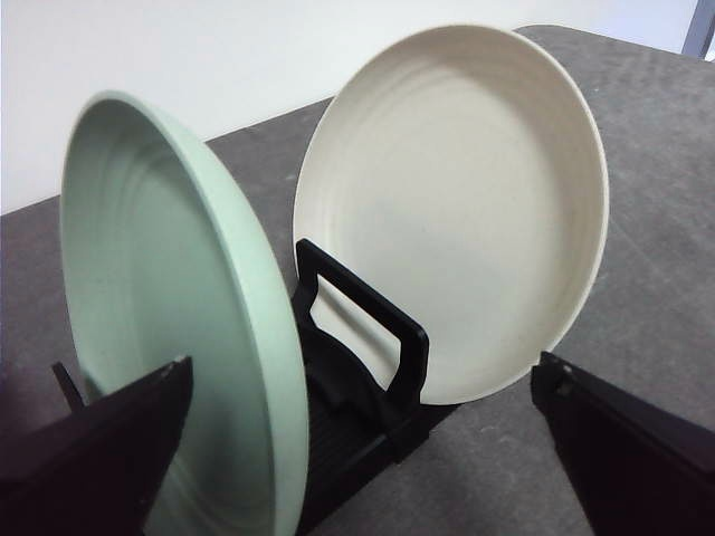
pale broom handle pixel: no pale broom handle in this image
TCP to the pale sage-green round plate at (x=169, y=324) along tool axis: 82 mm
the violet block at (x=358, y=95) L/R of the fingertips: can't see any violet block
